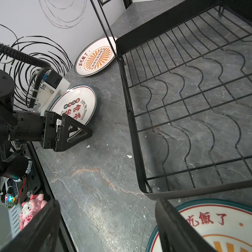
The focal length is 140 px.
Along the tool axis, the sunburst plate located at (248, 220) sits beyond the tool tip by 4.6 cm.
The left/right gap between the gripper fingers and the sunburst plate located at (248, 220) measures 18.2 cm to the right.
For the fingers to point right at the sunburst plate located at (248, 220), the wrist-cam view says move down.
